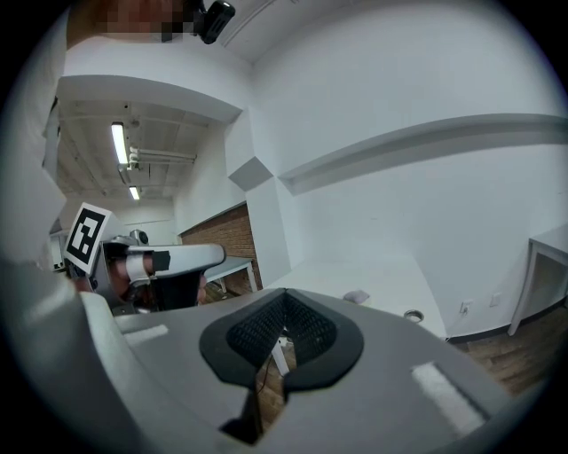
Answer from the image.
### From this vantage point, how far off is the point at (358, 295), in cm?
42 cm

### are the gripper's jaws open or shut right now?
they look open

### How far away does the surface at (361, 196) sit from the point where this was shot, in cm?
78 cm

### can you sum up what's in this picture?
it's a fisheye view over a gripper in a white-walled room, with a white table holding a couple of small items and another device with a black and white square marker off to the left.

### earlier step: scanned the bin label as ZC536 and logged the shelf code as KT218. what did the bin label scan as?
the bin label scanned as ZC536.

### How far away from the viewer does the surface at (196, 237) sit, in cm?
312 cm

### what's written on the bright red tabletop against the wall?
the tabletop is actually white, not red, and i can't see any writing on it.

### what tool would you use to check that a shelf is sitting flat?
a spirit level

